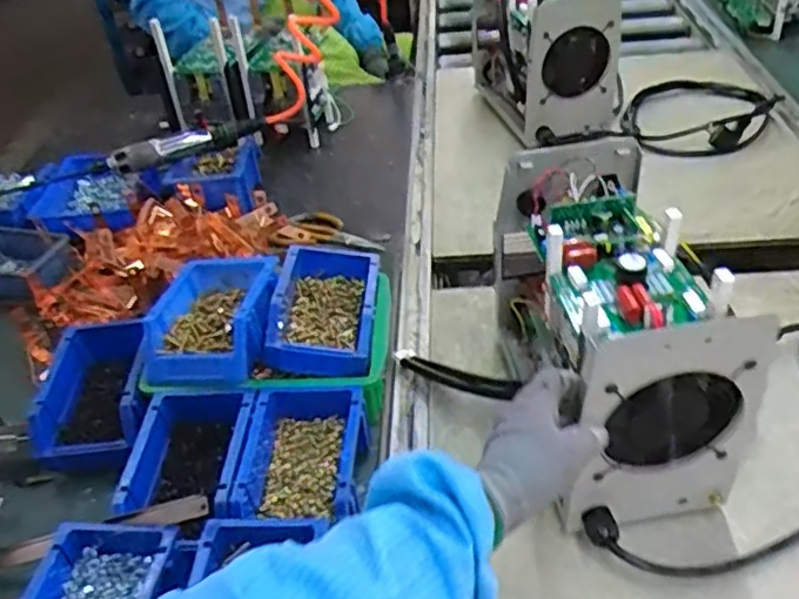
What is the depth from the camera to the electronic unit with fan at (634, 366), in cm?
68.3
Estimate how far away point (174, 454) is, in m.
0.636
